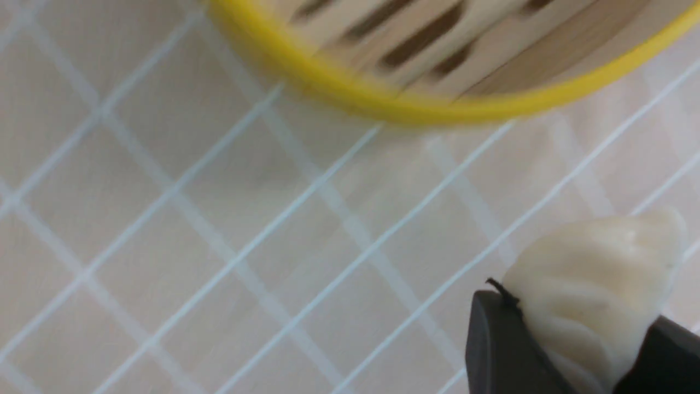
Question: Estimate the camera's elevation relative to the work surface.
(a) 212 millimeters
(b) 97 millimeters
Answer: (a) 212 millimeters

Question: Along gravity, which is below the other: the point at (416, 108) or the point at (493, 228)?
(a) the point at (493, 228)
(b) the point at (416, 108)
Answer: (a) the point at (493, 228)

